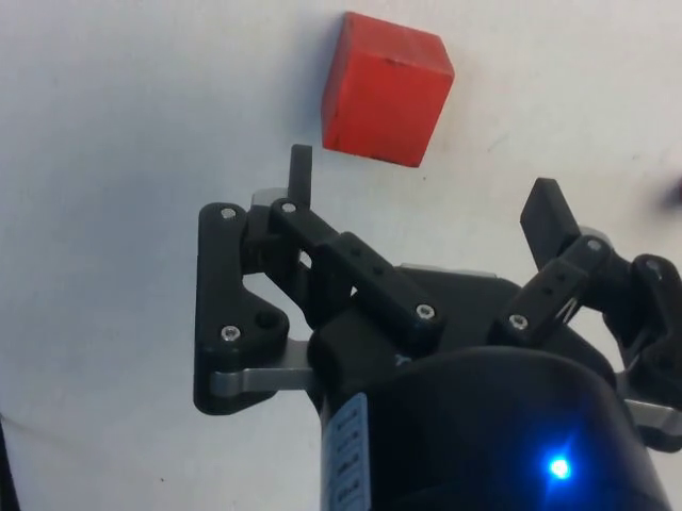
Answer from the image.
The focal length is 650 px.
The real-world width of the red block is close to 0.058 metres.
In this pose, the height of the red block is 0.051 metres.
